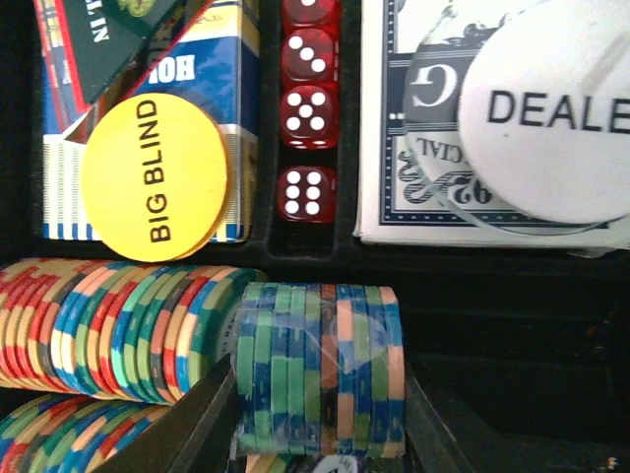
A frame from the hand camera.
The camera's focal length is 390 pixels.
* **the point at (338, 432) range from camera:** 7.5 cm
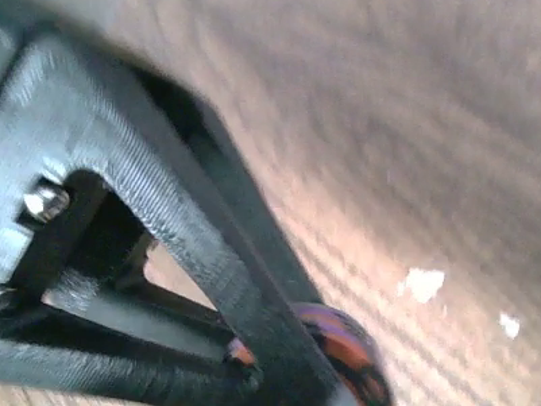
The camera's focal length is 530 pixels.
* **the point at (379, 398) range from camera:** 9.8 cm
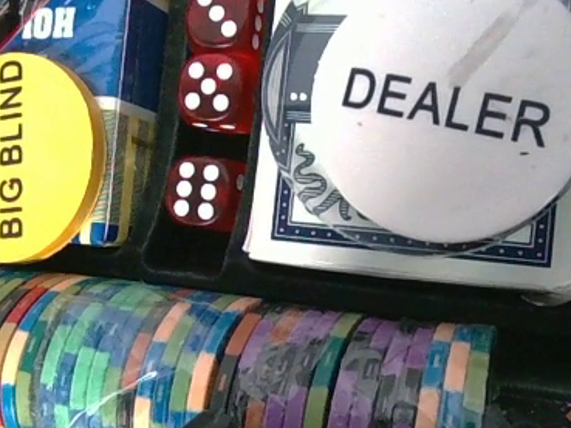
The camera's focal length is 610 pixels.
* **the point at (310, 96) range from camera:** 11.6 cm
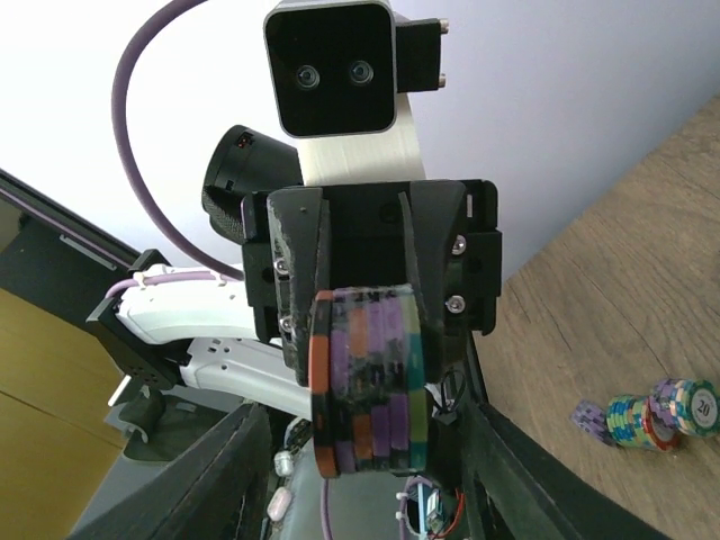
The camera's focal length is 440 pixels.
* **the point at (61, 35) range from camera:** 56.0 cm
